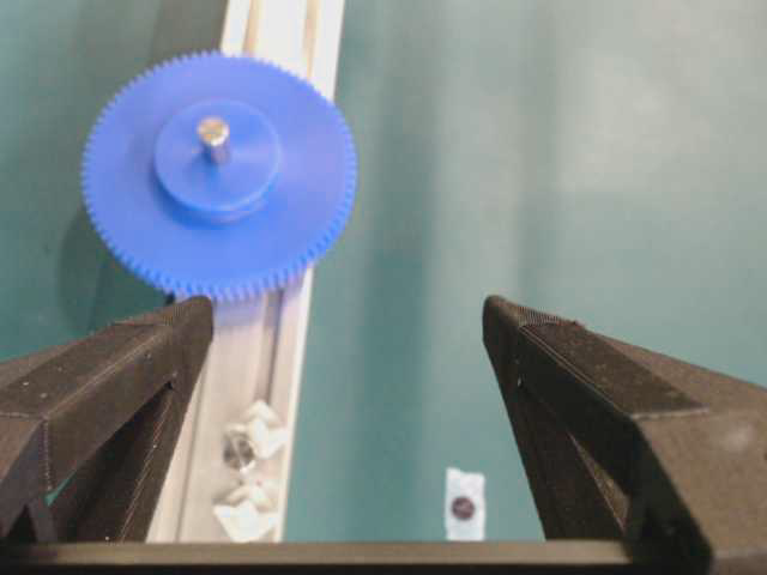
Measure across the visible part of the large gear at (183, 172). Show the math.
Real span ~ 12.5 cm
Edges: (83, 160), (354, 193)
Span in pixels = sqrt((354 - 83)**2 + (193 - 160)**2) = 273 px
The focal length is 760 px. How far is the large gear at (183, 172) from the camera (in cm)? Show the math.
Depth = focal length * real span / span in pixels = 760 * 12.5 / 273 = 34.8 cm
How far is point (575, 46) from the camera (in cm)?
44.8
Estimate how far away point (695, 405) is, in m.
0.098
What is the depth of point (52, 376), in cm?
10.9
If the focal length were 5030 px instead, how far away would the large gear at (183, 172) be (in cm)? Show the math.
Depth = focal length * real span / span in pixels = 5030 * 12.5 / 273 = 230.3 cm
